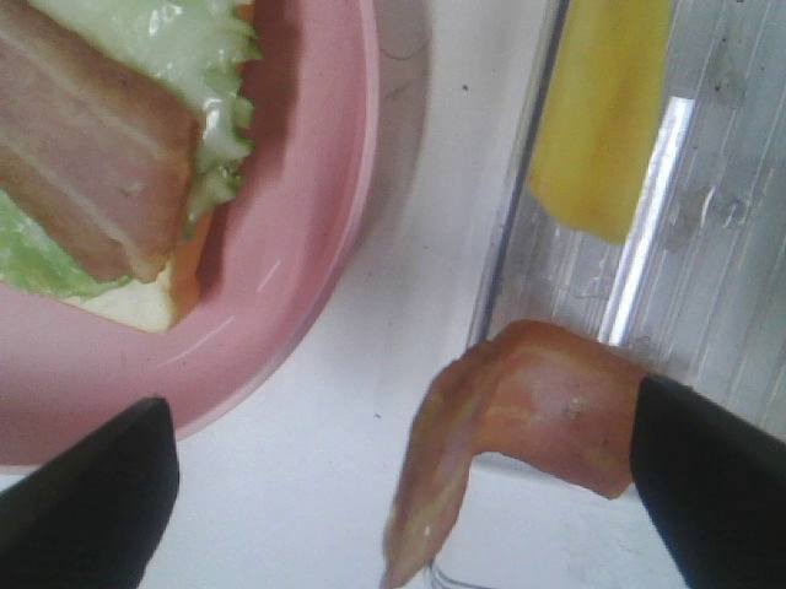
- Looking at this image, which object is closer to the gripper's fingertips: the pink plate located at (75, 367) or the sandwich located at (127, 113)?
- the sandwich
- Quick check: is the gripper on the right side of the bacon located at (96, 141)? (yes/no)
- yes
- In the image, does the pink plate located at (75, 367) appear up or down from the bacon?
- down
